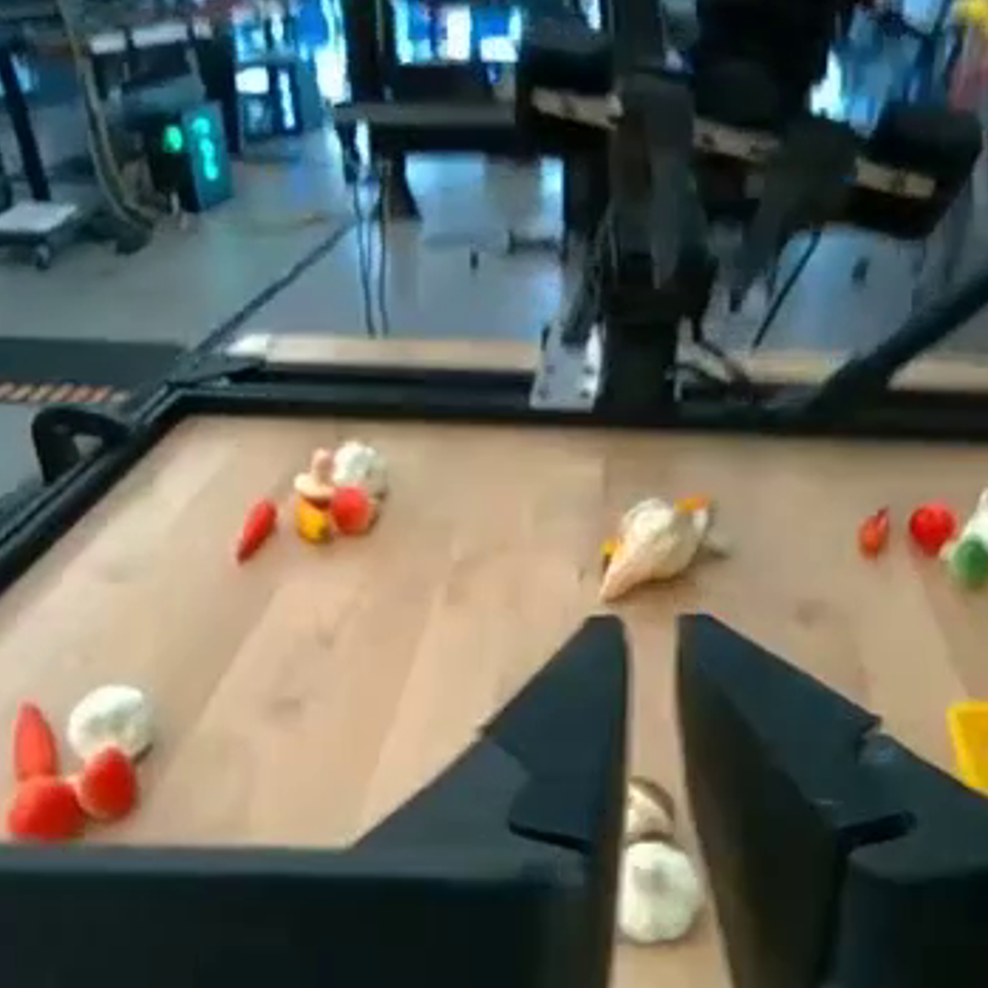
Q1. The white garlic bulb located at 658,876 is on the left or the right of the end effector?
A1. right

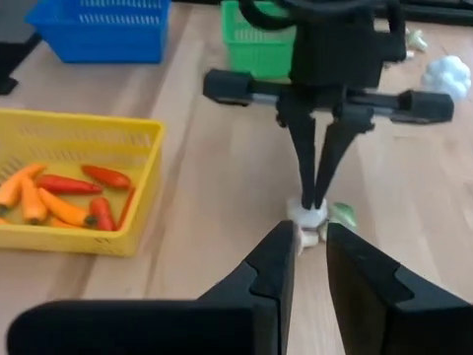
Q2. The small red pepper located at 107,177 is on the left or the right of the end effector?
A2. left

